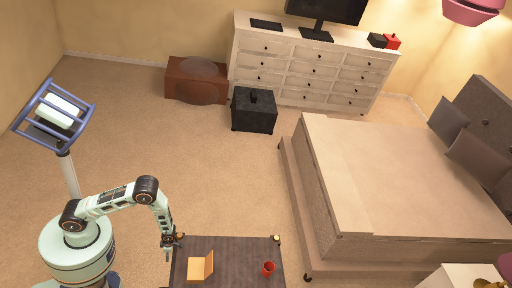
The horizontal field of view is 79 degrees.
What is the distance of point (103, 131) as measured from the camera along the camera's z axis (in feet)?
11.949

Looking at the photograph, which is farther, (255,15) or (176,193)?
(255,15)

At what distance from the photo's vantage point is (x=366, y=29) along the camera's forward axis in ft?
15.710

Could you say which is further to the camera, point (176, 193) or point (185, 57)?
point (185, 57)

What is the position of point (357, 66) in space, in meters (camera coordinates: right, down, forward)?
(1.430, -1.092, 4.354)

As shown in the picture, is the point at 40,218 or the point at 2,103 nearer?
the point at 40,218

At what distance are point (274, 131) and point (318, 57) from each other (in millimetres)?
1156

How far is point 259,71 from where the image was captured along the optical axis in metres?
4.271

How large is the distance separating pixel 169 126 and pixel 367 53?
2.848 m

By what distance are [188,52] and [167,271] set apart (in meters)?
3.328

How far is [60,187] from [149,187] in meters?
2.154

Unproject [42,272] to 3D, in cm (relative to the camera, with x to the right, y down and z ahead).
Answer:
(-166.7, 100.4, 241.3)

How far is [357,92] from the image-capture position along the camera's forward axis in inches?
183.51

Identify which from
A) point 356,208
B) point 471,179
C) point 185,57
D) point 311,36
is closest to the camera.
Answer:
point 356,208

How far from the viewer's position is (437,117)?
3494 millimetres

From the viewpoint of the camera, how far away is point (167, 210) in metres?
1.524

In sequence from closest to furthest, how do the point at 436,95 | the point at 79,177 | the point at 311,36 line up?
the point at 79,177, the point at 311,36, the point at 436,95

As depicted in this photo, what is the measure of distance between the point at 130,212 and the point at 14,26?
2442 mm

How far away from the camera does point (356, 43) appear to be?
14.015 feet

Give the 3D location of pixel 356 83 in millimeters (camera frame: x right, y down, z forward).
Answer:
(1490, -897, 4581)

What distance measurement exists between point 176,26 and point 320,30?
2.064 m

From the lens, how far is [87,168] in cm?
321.3

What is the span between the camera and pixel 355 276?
2.806 m
